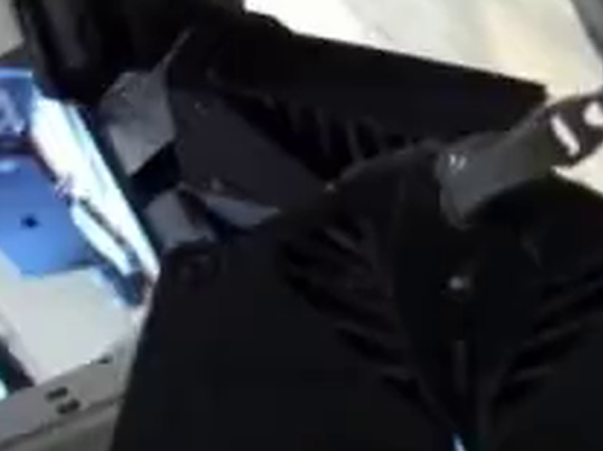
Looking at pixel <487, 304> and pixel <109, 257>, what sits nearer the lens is pixel <487, 304>.
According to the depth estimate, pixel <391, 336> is 137 millimeters from the camera.
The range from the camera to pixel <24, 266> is 2354 millimeters.
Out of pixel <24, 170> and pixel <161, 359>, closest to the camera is pixel <161, 359>.
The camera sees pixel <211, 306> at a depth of 143 millimeters.
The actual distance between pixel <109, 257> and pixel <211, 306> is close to 2044 millimeters.
